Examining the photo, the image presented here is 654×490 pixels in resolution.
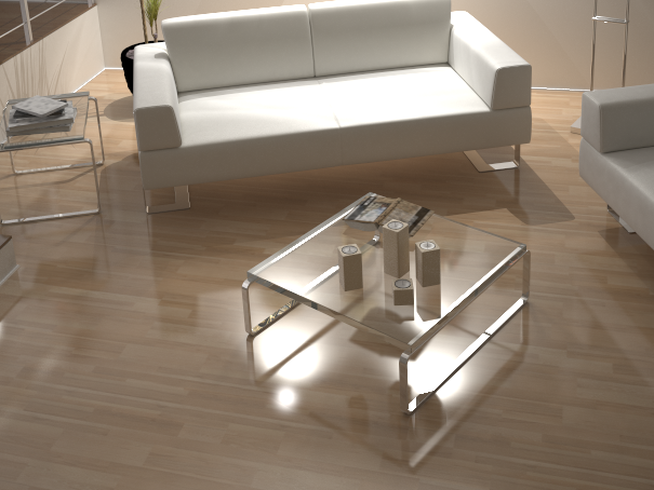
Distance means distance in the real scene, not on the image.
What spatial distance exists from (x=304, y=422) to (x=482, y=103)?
72.3 inches

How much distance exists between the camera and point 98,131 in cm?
472

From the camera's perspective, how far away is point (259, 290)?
3.79m

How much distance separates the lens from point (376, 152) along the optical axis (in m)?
4.25

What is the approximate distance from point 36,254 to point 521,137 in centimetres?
221

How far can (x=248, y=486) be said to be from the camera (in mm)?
2938

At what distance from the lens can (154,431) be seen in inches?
124

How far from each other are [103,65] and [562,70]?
9.48 feet

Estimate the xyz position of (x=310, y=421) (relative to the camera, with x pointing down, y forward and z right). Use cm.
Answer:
(54, 316, -5)

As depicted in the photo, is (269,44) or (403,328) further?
(269,44)

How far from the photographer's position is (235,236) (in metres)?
4.15

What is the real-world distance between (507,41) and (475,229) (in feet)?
6.80

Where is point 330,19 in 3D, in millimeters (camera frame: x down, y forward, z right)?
(-1100, 4585, 21)

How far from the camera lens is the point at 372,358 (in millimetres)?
3414

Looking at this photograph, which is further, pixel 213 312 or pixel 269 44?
pixel 269 44

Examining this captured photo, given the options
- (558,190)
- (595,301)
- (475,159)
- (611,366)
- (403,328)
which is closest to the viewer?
(403,328)

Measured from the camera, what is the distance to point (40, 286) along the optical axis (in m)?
3.88

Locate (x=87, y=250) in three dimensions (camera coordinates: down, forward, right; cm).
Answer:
(3, 410, -103)

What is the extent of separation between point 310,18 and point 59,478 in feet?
8.20

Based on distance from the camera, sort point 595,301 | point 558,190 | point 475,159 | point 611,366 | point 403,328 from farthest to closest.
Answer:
point 475,159
point 558,190
point 595,301
point 611,366
point 403,328

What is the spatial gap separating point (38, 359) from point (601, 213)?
2382mm

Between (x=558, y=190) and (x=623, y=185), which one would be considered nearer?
(x=623, y=185)

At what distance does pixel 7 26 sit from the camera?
216 inches
